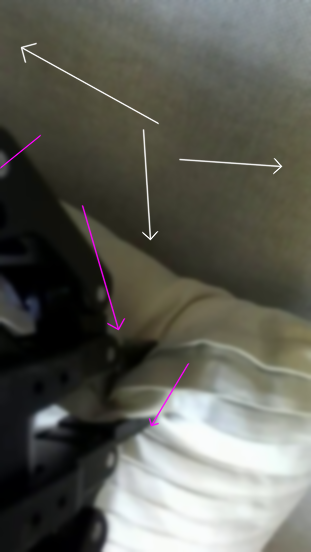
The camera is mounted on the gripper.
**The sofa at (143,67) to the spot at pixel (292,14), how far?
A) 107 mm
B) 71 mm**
B)

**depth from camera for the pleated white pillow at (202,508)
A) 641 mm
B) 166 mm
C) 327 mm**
B)

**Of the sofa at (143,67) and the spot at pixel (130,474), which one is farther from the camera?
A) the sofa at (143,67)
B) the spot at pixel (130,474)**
A)

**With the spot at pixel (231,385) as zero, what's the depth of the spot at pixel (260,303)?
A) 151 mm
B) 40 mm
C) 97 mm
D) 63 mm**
C)

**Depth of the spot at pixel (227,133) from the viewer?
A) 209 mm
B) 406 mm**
A)

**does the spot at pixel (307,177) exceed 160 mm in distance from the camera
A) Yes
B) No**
A)

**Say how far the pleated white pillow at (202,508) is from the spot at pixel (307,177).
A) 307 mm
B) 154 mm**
B)

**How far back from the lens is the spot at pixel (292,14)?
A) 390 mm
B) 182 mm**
B)

